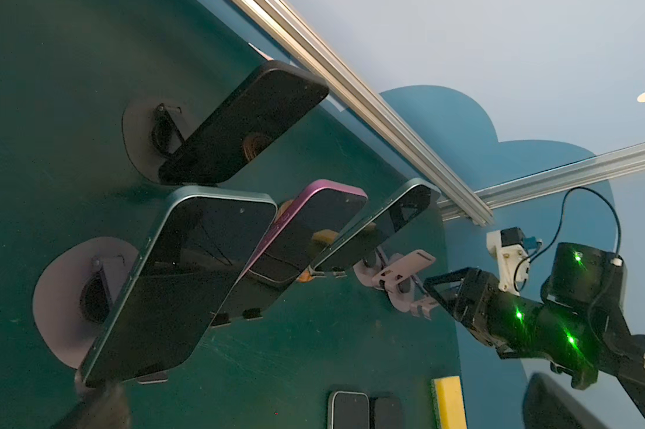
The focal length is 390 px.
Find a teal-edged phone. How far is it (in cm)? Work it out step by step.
Location: (417, 195)
Endpoints: (316, 272), (432, 184)
Size in pixels = √((432 - 316)² + (272 - 184)²) = 146 px
Real size ≈ 14.9 cm
Depth = focal length × real size / size in pixels = 390 × 14.9 / 146 = 39.8 cm
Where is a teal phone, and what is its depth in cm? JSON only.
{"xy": [211, 224], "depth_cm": 21.1}
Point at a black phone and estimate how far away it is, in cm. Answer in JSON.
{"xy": [281, 91], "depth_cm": 27.5}
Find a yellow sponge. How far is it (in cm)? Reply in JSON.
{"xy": [445, 387], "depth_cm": 62.1}
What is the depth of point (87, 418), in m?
0.078
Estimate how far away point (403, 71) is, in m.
0.560
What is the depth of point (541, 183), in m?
0.784
